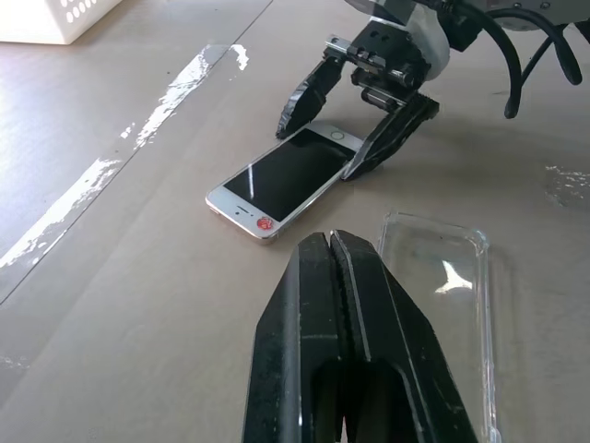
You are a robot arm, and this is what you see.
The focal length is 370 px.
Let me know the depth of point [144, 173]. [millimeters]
Depth: 249mm.

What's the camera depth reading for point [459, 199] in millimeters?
Roughly 232mm.

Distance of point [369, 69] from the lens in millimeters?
About 253mm.

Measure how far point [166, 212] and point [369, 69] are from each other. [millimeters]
They're about 169mm apart.

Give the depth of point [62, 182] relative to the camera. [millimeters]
The camera is 234mm from point [62, 182].

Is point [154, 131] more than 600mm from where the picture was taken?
nope

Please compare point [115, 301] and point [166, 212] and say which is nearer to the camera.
Point [115, 301], it seems.

